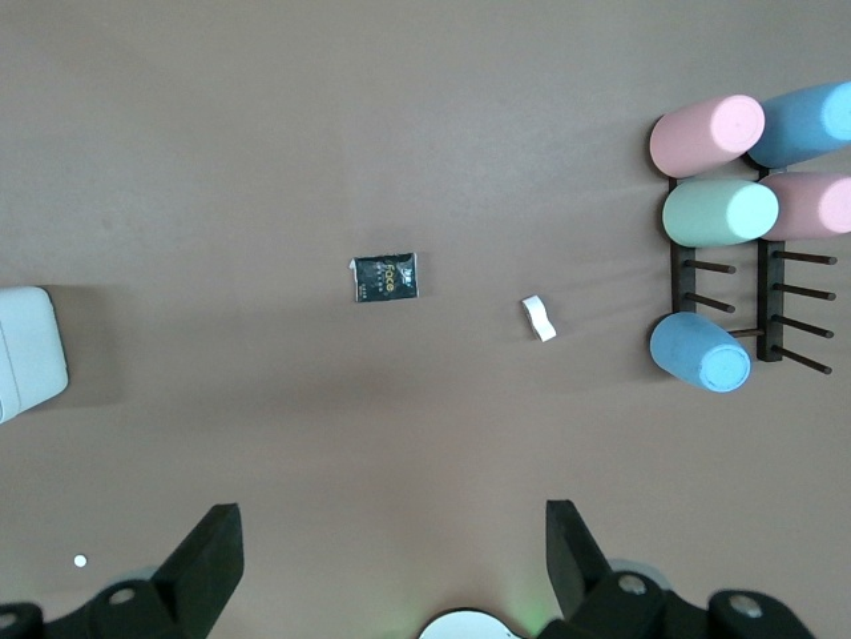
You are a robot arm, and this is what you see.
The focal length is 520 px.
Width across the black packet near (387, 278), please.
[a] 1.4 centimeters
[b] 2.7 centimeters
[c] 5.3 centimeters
c
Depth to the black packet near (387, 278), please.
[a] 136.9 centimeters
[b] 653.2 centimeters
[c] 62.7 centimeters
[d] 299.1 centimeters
c
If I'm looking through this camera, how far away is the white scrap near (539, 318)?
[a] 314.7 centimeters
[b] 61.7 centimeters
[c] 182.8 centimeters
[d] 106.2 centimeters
b
